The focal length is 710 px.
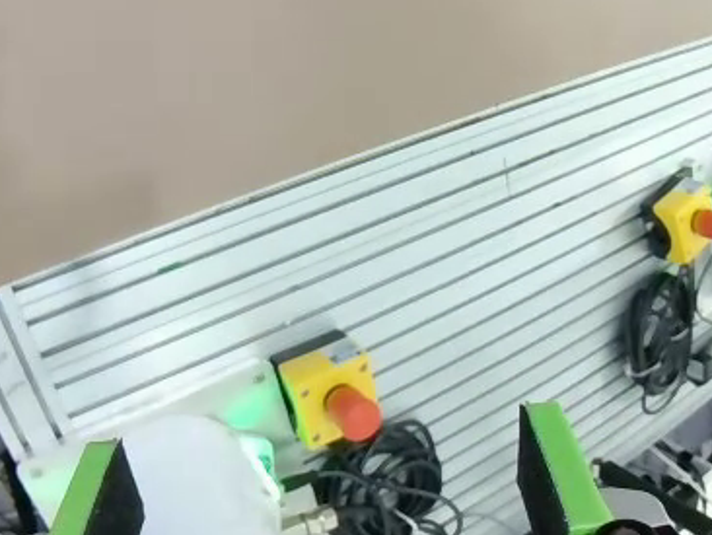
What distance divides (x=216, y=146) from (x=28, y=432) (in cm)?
31.4

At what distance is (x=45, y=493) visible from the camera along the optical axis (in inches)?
21.18

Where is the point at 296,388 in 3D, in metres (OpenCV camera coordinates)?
(-0.049, 0.102, 0.587)

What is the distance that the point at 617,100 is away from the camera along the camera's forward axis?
74.5 cm

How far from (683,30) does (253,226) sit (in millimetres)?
431

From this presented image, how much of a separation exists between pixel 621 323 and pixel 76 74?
2.404 ft

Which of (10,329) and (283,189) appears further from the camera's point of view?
(283,189)

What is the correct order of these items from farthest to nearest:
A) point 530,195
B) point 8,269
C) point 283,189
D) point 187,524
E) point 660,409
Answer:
point 660,409
point 530,195
point 283,189
point 187,524
point 8,269

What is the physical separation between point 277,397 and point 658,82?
568 millimetres

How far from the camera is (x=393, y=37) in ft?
1.454

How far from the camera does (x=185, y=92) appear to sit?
0.390 m

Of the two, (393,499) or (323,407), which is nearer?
(323,407)

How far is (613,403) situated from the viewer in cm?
90.8

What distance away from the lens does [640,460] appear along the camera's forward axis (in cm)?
98.9

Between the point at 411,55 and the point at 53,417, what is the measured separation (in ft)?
1.331

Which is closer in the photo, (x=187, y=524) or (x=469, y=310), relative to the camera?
(x=187, y=524)

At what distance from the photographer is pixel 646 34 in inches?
21.90

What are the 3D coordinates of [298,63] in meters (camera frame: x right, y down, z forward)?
(-0.034, -0.125, 0.418)

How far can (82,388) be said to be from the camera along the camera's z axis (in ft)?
1.812

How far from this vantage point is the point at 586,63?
0.531 meters

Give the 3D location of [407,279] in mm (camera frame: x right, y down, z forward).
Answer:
(50, 11, 676)

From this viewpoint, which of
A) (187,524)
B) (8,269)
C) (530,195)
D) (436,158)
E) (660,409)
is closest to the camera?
(8,269)

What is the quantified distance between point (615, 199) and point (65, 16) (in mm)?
644
